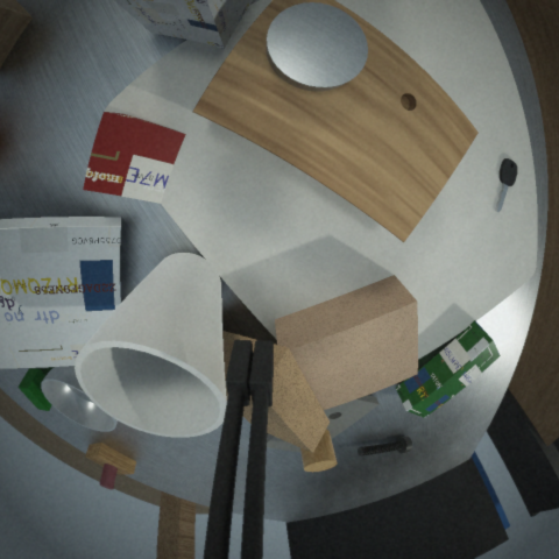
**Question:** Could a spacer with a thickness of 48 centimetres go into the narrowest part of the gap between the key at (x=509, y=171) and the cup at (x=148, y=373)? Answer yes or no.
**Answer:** No.

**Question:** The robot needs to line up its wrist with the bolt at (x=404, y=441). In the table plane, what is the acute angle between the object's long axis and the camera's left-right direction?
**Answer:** 15°.

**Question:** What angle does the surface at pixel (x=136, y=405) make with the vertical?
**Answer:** 7°.

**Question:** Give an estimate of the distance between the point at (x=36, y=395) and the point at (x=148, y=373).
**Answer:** 24 centimetres.

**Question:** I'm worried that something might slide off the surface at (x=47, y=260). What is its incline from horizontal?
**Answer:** 26°.

